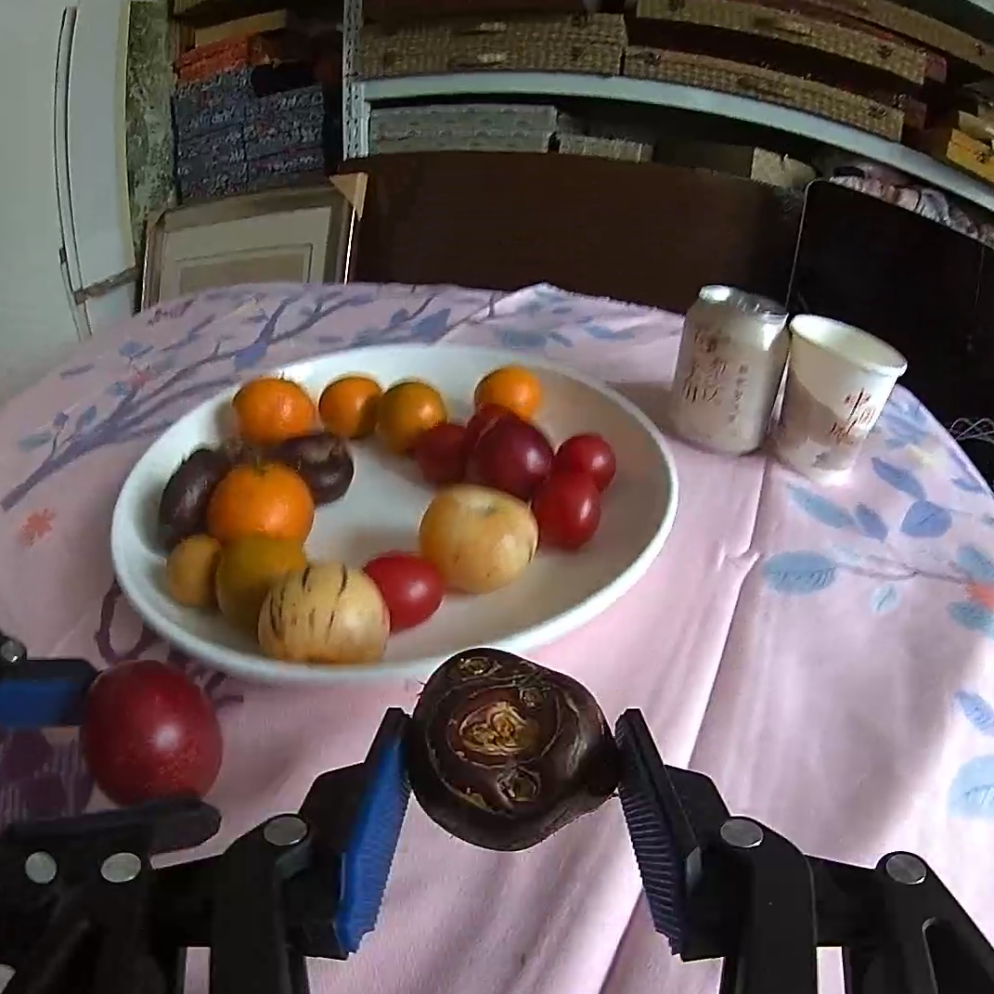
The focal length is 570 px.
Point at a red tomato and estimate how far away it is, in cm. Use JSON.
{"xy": [411, 586], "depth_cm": 19.1}
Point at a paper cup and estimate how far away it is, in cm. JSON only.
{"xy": [845, 372], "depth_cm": 25.2}
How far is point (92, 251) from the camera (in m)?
0.96
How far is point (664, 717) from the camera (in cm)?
19.0
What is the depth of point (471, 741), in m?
0.11
